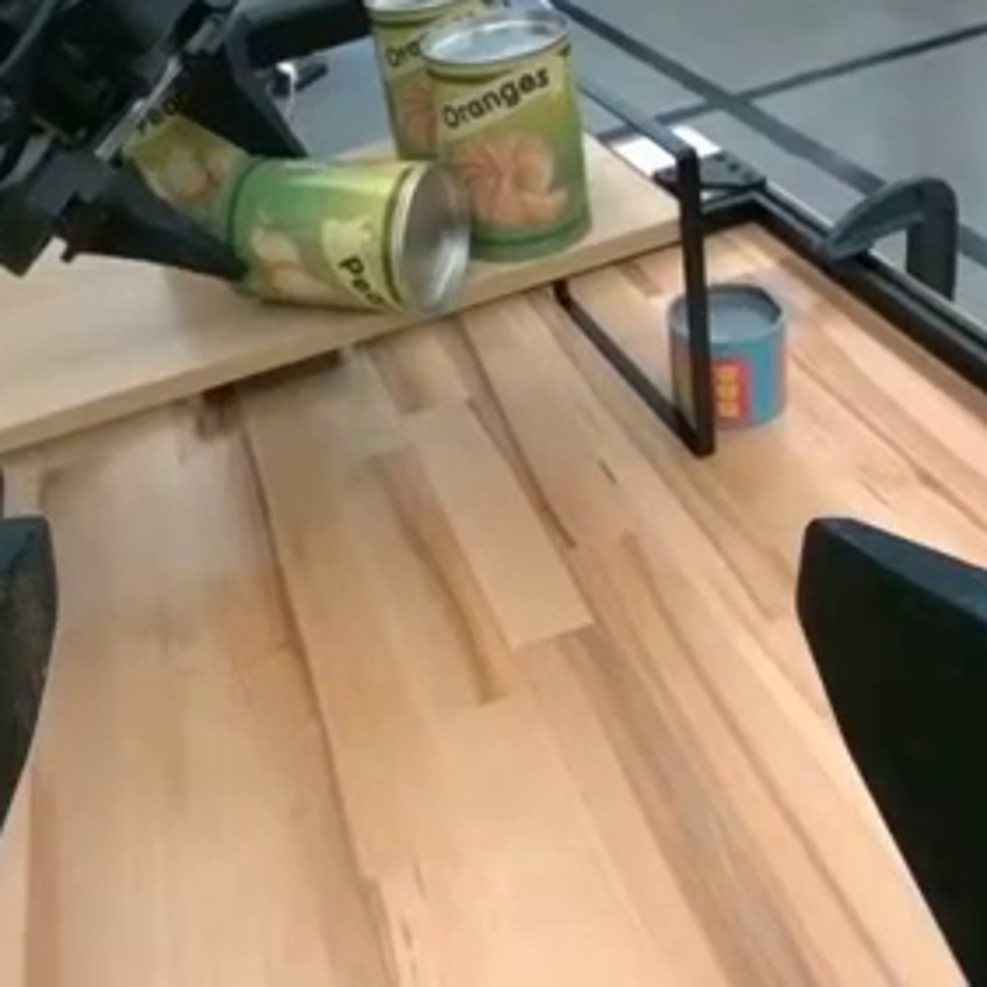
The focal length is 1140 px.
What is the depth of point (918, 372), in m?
0.636
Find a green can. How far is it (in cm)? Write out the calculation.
Pixel: (351, 232)
Endpoints: (232, 238), (467, 238)
Apparent size = 467 - 232 = 235 px
Real size ~ 10.7 cm
Depth = focal length * real size / apparent size = 1140 * 10.7 / 235 = 51.9 cm
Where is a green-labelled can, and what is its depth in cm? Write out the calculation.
Pixel: (498, 54)
Endpoints: (490, 10), (528, 256)
Apparent size = sqrt((528 - 490)**2 + (256 - 10)**2) = 249 px
Real size ~ 11.3 cm
Depth = focal length * real size / apparent size = 1140 * 11.3 / 249 = 51.7 cm
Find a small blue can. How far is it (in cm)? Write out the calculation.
Pixel: (747, 369)
Endpoints: (723, 285), (732, 424)
Apparent size = sqrt((732 - 723)**2 + (424 - 285)**2) = 139 px
Real size ~ 7.8 cm
Depth = focal length * real size / apparent size = 1140 * 7.8 / 139 = 64.0 cm
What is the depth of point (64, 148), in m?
0.471
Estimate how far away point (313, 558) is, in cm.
61.3
